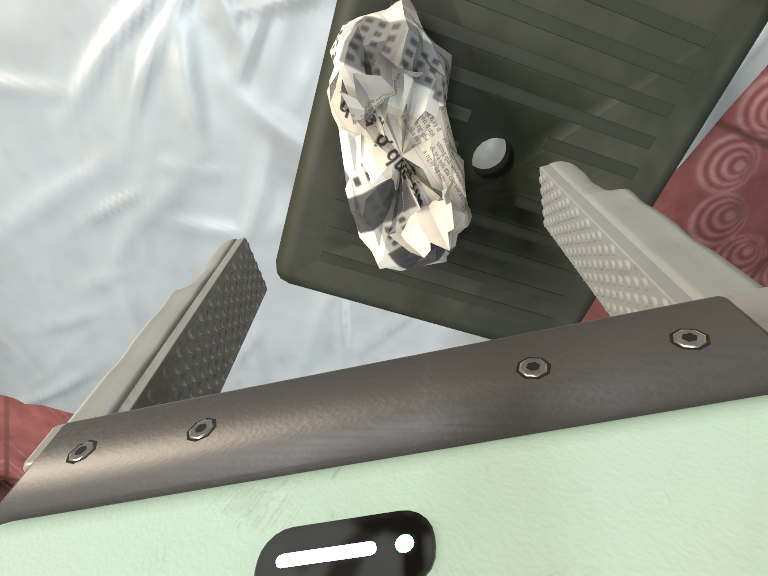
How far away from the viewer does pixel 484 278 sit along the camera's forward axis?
1.151ft

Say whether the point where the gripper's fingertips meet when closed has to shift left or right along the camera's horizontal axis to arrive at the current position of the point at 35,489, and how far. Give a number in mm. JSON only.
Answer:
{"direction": "left", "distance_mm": 56}

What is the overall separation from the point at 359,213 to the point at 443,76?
8.4 centimetres

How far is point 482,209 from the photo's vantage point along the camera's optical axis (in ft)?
1.070

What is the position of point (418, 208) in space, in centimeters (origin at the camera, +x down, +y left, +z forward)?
(-4.5, -2.0, 27.6)

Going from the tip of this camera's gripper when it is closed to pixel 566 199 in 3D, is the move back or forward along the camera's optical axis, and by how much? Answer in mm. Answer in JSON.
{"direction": "back", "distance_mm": 41}

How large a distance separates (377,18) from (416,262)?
13.4cm

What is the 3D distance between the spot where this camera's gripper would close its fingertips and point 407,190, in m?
0.099

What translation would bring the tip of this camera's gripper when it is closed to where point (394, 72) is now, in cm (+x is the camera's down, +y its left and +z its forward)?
(-8.4, -0.1, 5.3)

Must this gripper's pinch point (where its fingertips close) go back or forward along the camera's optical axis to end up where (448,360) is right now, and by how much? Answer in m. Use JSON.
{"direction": "back", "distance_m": 0.111}

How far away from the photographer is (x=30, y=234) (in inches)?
23.59

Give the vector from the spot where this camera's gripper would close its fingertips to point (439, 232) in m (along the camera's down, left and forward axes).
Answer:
(-0.010, -0.027, 0.085)

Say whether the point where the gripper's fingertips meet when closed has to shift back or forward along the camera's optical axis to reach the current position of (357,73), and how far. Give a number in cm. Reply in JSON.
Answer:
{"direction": "forward", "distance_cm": 4.2}

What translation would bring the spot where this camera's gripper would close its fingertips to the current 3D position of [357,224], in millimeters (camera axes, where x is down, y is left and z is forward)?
(-16, 19, 101)

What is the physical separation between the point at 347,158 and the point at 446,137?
0.183 feet

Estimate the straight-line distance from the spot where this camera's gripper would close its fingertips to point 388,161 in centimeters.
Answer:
9.2

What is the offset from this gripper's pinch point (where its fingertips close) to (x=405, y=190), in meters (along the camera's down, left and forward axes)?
(-0.034, -0.009, 0.093)

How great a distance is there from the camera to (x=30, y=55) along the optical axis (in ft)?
1.645

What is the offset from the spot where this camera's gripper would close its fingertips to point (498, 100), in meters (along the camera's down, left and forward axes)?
(-0.092, -0.065, 0.108)

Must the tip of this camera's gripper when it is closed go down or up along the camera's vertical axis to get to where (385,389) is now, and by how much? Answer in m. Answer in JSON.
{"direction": "down", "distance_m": 0.036}
